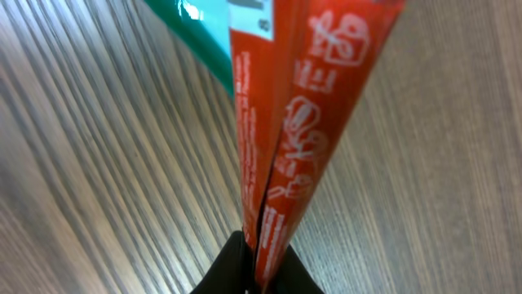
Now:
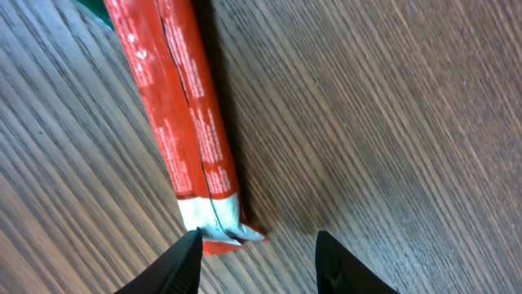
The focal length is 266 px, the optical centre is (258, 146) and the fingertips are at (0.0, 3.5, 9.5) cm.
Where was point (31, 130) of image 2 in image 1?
[128, 152]
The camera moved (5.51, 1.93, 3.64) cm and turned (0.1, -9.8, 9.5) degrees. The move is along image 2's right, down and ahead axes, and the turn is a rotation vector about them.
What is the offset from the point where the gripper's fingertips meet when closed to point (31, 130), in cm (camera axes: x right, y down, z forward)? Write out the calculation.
Match in image 1: (128, 152)
Lens distortion: small
Corrected for the turn = (128, 152) rotated by (-0.1, 9.8, -9.5) degrees = (183, 168)
Shift in x = 183 − 31 = 152 px
Pixels from centre = 183 − 258 = -75 px
Depth = (focal length × move right − pixels from centre × move ahead) ÷ shift = (266 × 5.51 − (-75) × 3.64) ÷ 152 = (1465.66 − (-273)) ÷ 152 = 1738.66 ÷ 152 = 11.4 cm
Right of the camera ≈ -9.9 cm
Down from the camera ≈ -0.7 cm
Offset = (right, down, depth) − fingertips = (-9.9, -0.7, 11.4) − (0.0, 3.5, 9.5) = (-9.9, -4.2, 1.9) cm
Would the fingertips close on that exact spot? no
